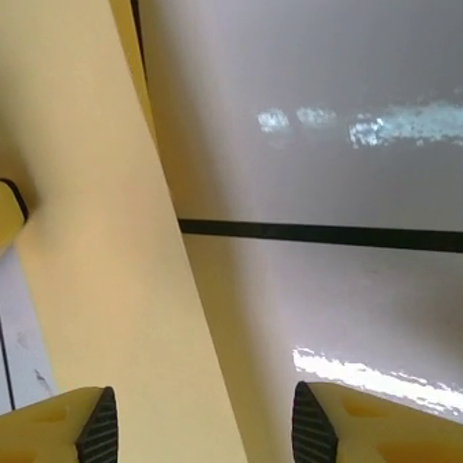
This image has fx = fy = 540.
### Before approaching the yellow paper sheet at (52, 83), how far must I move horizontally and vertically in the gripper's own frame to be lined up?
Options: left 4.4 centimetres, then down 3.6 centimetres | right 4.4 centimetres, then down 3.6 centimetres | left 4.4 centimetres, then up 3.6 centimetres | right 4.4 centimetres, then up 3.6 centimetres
left 4.4 centimetres, then up 3.6 centimetres

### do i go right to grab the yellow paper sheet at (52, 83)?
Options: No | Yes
No

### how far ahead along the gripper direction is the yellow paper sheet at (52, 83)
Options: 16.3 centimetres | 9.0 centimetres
9.0 centimetres

